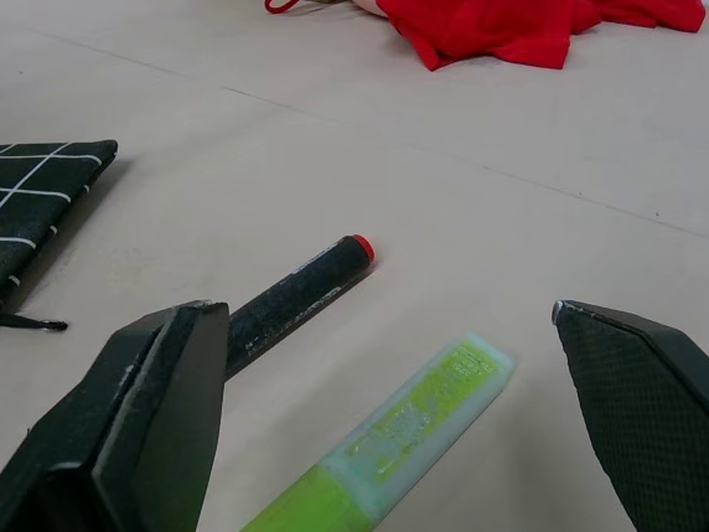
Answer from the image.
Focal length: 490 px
Prompt: Give me the range from the camera to the spot at <455, 361>. I need it in cm. A rough figure will do. Tell me briefly.
Response: Approximately 17 centimetres.

Prompt: Which one is more distant from the lens: the spot at <275, 108> or the spot at <284, 394>? Answer in a sentence.
Response: The farther one is the spot at <275, 108>.

Prompt: Let me know whether the spot at <363, 339> is farther from the camera than 40 centimetres.
Response: No

Prompt: I'd like to know which is nearer the camera: the spot at <522, 60> or the spot at <371, 413>. Tell me briefly.
Response: The spot at <371, 413>, I think.

